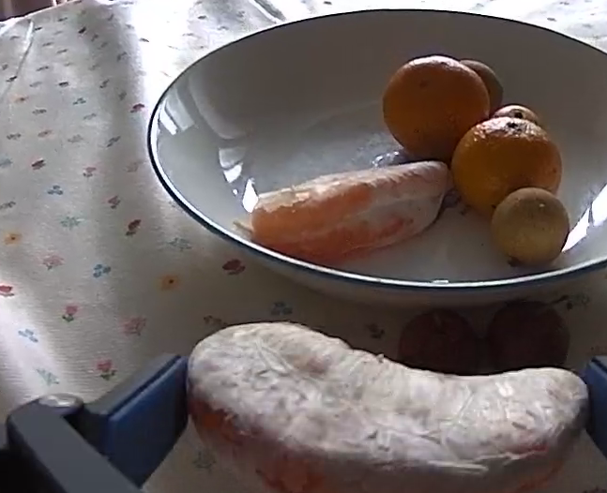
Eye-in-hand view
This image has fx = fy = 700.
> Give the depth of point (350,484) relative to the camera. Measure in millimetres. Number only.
110
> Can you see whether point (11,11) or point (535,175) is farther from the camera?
point (11,11)
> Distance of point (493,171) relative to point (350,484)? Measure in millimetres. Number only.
153
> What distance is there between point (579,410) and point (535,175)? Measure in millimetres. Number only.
132
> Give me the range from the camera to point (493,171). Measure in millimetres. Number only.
235
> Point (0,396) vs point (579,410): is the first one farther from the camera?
Yep
